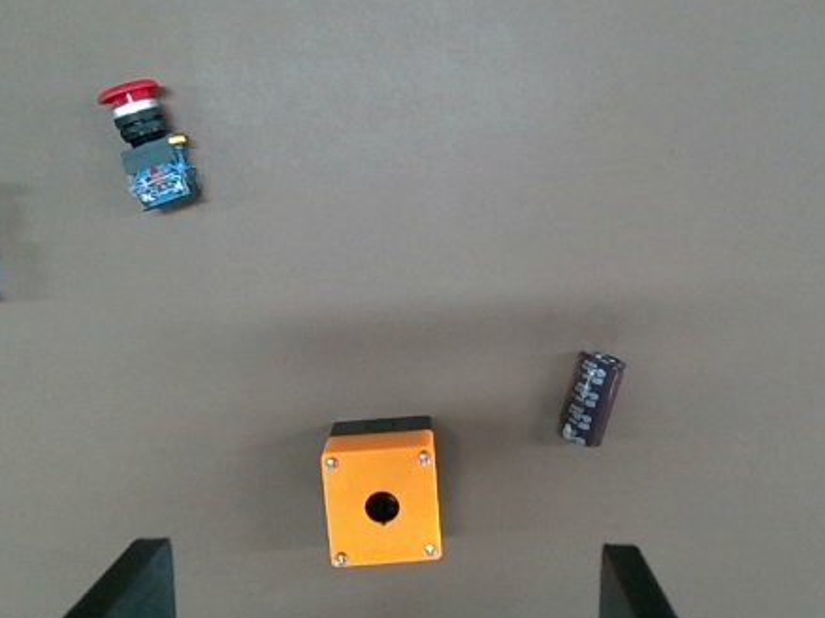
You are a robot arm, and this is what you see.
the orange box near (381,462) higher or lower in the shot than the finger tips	Higher
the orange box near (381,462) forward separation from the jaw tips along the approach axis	29.4 cm
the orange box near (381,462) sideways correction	Left 2.5 cm
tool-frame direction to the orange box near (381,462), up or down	Down
